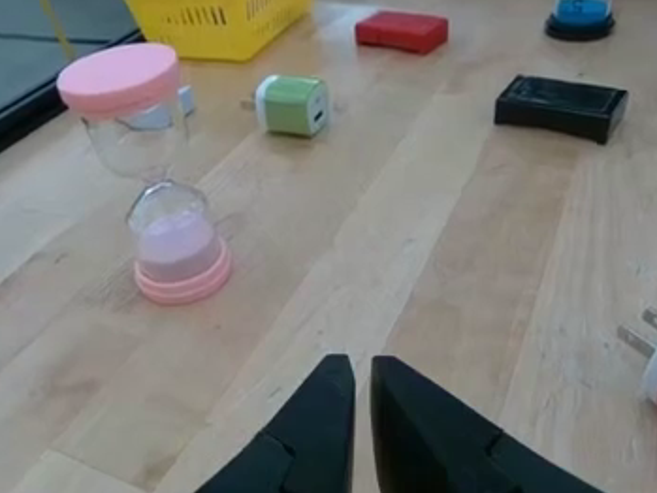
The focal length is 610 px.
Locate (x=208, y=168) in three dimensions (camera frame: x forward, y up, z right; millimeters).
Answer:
(351, 45, -70)

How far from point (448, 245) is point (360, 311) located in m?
0.055

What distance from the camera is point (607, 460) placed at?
0.608 feet

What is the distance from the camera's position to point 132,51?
22.6cm

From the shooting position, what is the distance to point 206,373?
9.01 inches

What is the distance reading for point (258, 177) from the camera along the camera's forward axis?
0.338 metres

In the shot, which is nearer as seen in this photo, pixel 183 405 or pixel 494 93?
pixel 183 405

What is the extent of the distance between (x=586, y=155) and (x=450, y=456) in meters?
0.286

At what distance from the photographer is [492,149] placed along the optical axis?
334mm

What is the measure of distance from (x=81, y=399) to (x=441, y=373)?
13.4cm

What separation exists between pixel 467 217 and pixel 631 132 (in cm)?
11.5

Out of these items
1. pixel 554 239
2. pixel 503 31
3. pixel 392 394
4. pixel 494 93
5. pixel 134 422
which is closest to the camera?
pixel 392 394

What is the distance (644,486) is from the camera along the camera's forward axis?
0.584 ft

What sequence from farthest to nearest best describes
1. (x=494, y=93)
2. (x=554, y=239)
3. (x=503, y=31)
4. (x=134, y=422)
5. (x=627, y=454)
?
(x=503, y=31) > (x=494, y=93) > (x=554, y=239) > (x=134, y=422) > (x=627, y=454)

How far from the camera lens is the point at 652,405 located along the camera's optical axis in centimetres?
19.9

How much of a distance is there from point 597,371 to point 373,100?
0.780 ft

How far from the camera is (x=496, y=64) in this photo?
41.9 centimetres

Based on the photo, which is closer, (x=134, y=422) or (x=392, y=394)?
(x=392, y=394)

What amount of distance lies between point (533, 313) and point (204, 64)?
0.345m

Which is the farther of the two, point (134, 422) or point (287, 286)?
point (287, 286)

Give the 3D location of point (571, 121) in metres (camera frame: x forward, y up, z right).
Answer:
(0.330, 0.066, 0.128)

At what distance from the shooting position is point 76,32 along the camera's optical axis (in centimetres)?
330.9

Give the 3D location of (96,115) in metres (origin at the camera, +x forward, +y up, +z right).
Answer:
(0.207, 0.045, -0.080)
